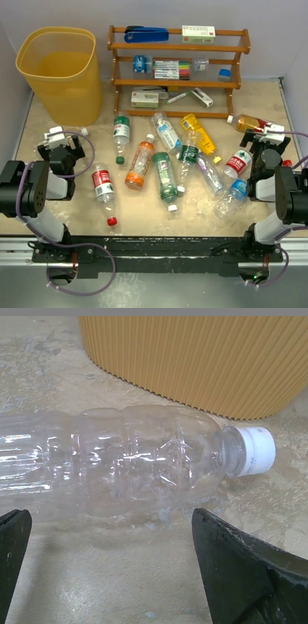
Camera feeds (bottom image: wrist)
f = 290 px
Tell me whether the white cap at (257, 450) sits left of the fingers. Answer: No.
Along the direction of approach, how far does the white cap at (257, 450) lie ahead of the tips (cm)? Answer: Roughly 3.7 centimetres.
